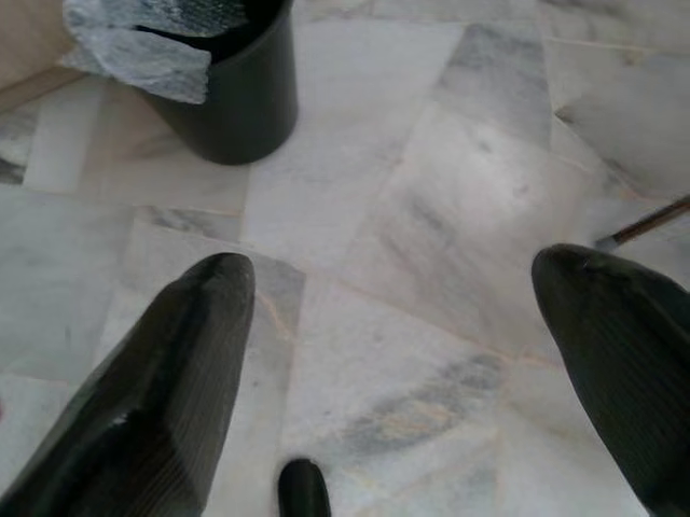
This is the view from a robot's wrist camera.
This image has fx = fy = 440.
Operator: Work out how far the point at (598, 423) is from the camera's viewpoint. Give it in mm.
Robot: 80mm.
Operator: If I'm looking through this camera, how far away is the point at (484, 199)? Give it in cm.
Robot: 75.6cm.
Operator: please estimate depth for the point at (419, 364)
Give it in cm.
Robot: 67.4cm.
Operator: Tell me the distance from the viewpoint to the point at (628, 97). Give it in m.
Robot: 0.826m.
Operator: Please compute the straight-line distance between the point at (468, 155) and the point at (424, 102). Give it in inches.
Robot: 5.3in.
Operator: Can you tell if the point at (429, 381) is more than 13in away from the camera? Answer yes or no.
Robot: Yes.
